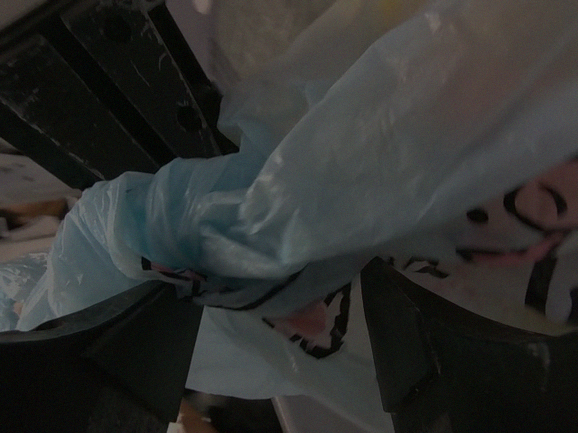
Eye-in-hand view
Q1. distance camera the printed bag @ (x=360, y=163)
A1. 94 millimetres.

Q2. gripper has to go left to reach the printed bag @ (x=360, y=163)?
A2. No.

